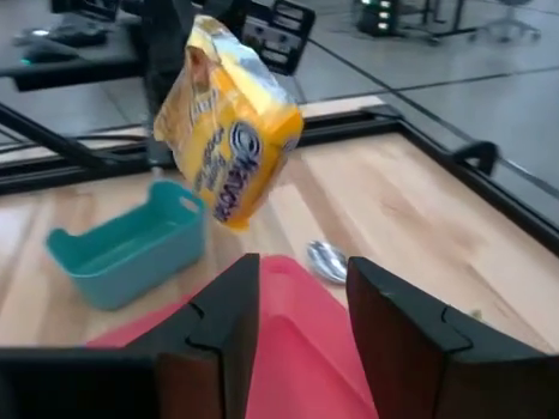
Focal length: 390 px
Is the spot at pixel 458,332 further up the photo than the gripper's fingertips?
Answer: No.
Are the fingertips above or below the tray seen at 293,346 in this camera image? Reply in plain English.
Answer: In the camera image, the fingertips are above the tray seen at 293,346.
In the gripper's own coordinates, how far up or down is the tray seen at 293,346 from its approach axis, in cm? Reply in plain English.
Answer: For the arm to point straight at the tray seen at 293,346, its up/down shift in the gripper's own frame is 18.4 cm down.
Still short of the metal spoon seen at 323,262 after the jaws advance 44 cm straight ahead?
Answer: no
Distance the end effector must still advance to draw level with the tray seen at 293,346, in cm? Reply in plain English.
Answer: The fingertips would draw level with the tray seen at 293,346 after a forward move of 18.5 cm.
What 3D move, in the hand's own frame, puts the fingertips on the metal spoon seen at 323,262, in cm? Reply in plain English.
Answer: The fingertips will meet the metal spoon seen at 323,262 after a gripper-frame move of 4.5 cm right, 14.2 cm down and 26.2 cm forward.
